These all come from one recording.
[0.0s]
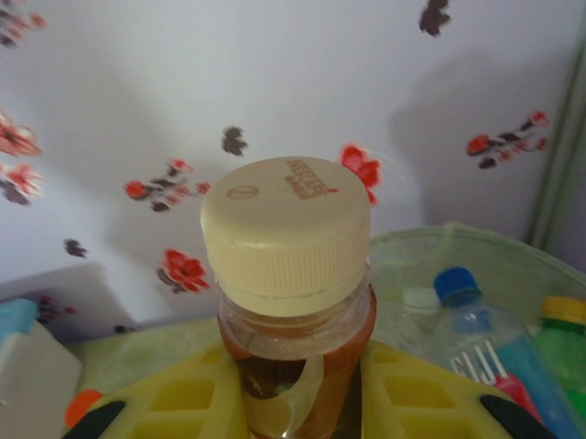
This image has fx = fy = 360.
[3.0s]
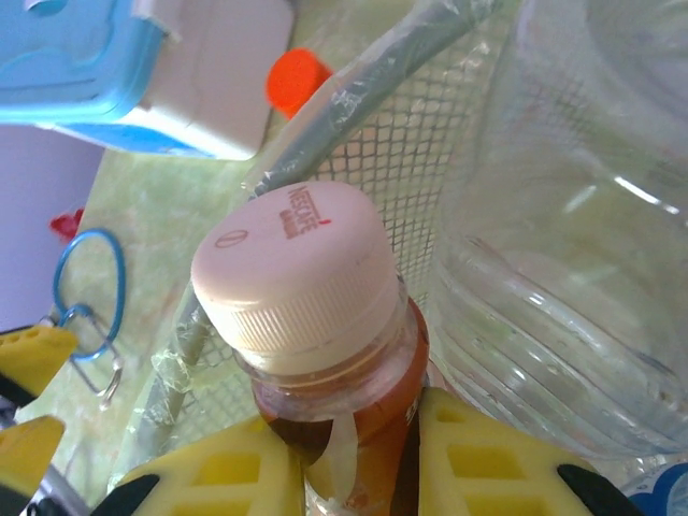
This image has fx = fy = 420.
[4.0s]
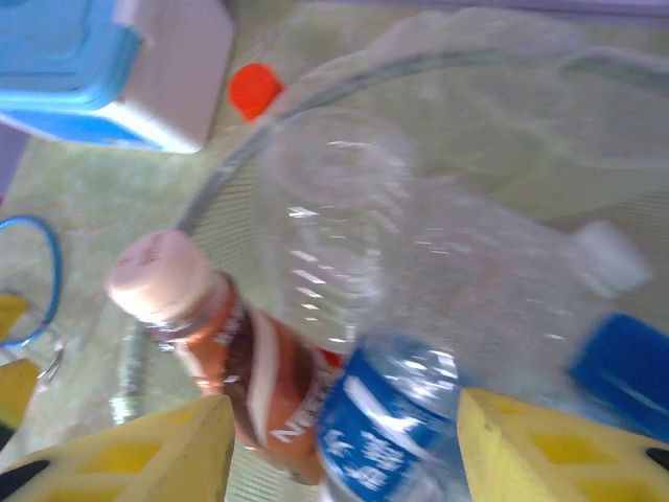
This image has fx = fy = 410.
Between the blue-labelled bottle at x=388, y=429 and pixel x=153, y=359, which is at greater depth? Pixel x=153, y=359
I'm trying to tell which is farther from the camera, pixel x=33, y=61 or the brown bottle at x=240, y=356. Pixel x=33, y=61
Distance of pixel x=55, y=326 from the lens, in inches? 21.2 inches
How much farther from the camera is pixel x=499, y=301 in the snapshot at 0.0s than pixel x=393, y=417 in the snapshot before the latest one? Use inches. 10.2 inches
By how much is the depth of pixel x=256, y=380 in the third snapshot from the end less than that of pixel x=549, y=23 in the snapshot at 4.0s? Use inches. 14.0 inches
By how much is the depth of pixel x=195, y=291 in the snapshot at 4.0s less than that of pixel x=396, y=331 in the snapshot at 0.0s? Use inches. 7.8 inches
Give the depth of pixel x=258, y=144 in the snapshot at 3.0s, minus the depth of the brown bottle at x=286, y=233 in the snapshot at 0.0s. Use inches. 15.9 inches
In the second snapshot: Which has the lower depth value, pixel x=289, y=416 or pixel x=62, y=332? Pixel x=289, y=416
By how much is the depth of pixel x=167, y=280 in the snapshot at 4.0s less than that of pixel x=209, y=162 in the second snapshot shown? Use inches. 14.9 inches
